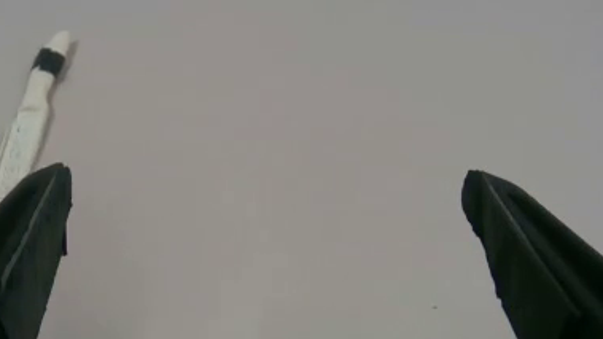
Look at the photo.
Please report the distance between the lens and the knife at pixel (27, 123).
38.7 centimeters

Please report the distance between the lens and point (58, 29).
47.7 centimeters

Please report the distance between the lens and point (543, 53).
52.2 centimeters

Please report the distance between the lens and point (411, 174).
40.6 centimeters

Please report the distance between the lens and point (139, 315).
30.5 centimeters

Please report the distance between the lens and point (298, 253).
34.9 centimeters

